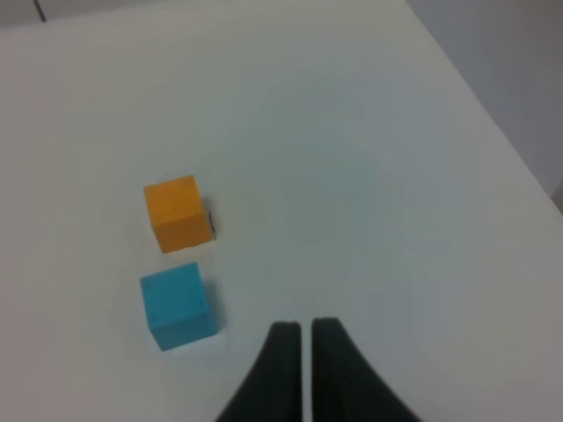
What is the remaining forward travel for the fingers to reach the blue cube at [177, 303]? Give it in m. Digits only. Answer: 0.207
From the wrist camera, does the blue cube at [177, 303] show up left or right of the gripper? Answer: left
